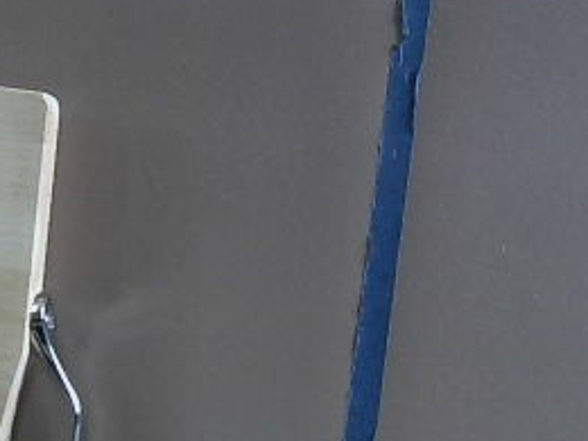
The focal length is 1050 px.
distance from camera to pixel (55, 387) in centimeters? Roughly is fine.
~34 cm

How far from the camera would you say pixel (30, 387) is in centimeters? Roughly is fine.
~34 cm

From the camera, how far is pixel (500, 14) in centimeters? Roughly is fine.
~33 cm

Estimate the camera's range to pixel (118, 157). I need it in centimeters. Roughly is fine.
~33 cm

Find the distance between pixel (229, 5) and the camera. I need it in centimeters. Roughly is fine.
~33 cm

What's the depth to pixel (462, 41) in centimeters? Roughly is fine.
~33 cm

